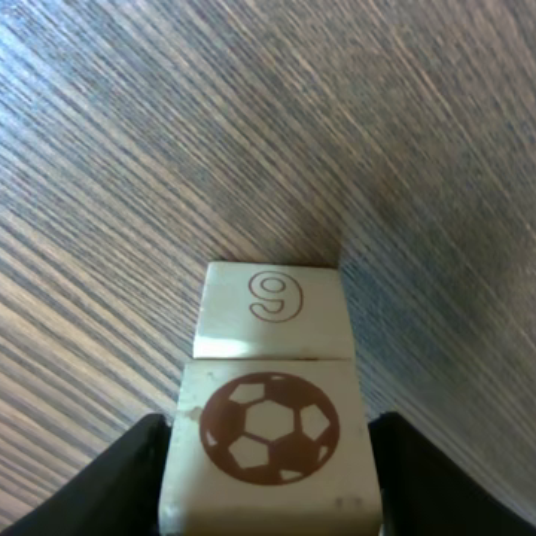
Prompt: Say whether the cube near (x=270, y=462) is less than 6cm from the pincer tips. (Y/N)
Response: Y

